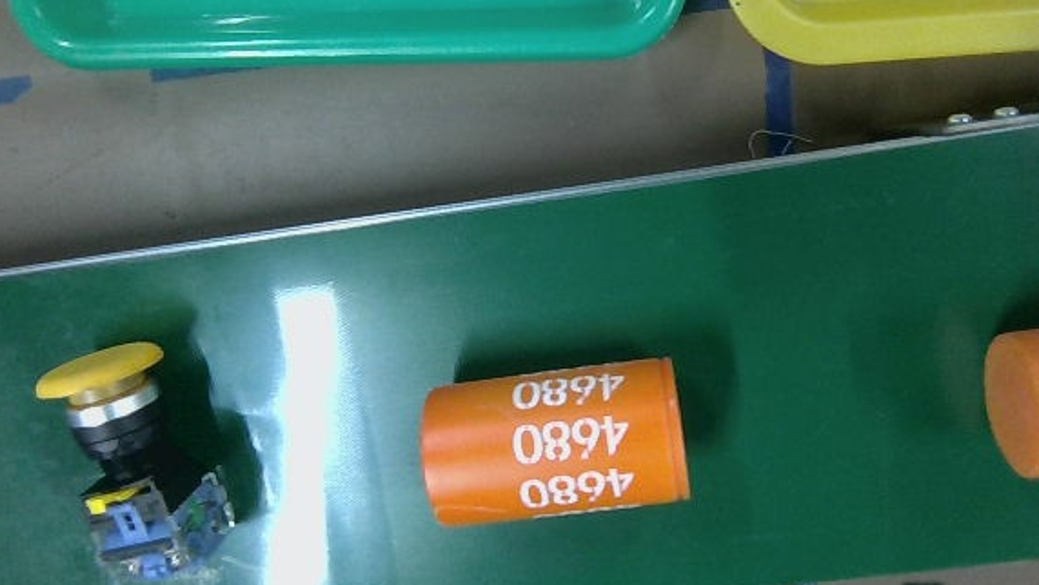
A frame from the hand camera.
(1) For the quickest grab of the yellow-capped button at column 95, row 376, should the gripper parked at the left or right edge of the picture be used?
Solution: left
(2) With the cylinder at column 583, row 438 in the right hand and the yellow-capped button at column 95, row 376 in the left, each pinched across its width, which hand has the larger gap between its fingers, right arm or left arm?
Solution: right arm
(3) If this photo were rotated a quarter turn counterclockwise, would the yellow-capped button at column 95, row 376 end up below or above the cylinder at column 583, row 438?
Solution: below
